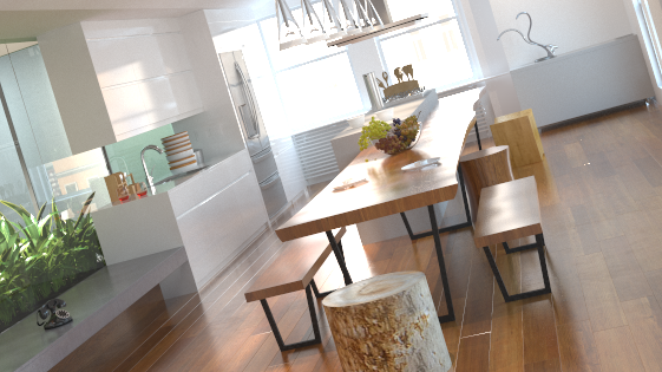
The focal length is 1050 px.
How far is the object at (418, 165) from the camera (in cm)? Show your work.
Opposite edges: (401, 167), (440, 160)
True size ≈ 21.7 cm
Size in pixels = √((440 − 401)² + (167 − 160)²) = 40 px
Depth = focal length × true size / size in pixels = 1050 × 21.7 / 40 = 569.6 cm
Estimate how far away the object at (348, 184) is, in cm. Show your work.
Opposite edges: (332, 189), (367, 179)
True size ≈ 20.6 cm
Size in pixels = √((367 − 332)² + (189 − 179)²) = 36 px
Depth = focal length × true size / size in pixels = 1050 × 20.6 / 36 = 600.8 cm
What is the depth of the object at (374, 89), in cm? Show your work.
Opposite edges: (369, 72), (378, 110)
True size ≈ 36.7 cm
Size in pixels = √((378 − 369)² + (110 − 72)²) = 39 px
Depth = focal length × true size / size in pixels = 1050 × 36.7 / 39 = 988.1 cm
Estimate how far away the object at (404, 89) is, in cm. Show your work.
Opposite edges: (383, 94), (419, 85)
True size ≈ 37.1 cm
Size in pixels = √((419 − 383)² + (94 − 85)²) = 37 px
Depth = focal length × true size / size in pixels = 1050 × 37.1 / 37 = 1052.8 cm
